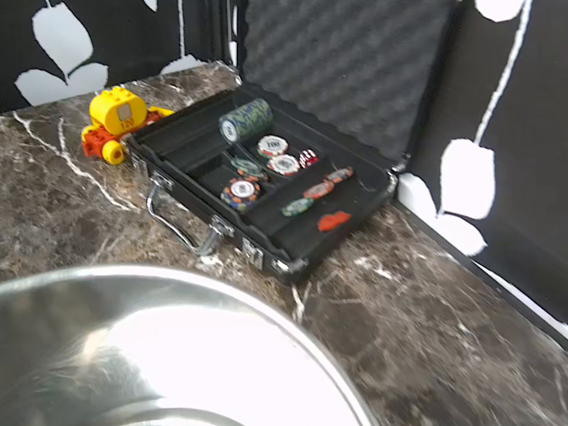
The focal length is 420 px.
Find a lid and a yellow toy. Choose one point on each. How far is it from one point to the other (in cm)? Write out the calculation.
Lid: pixel (349, 7), depth ≈ 47.5 cm
Yellow toy: pixel (120, 113), depth ≈ 53.5 cm
Difference in the image plane ≈ 29.9 cm
Depth difference = 53.5 - 47.5 = 6.0 cm
Distance = sqrt(difference in the image plane^2 + depth difference^2) = sqrt(29.9^2 + 6.0^2) = 30.5 cm
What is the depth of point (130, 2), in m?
0.673
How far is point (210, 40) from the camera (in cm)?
78.8
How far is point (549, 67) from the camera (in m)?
0.374
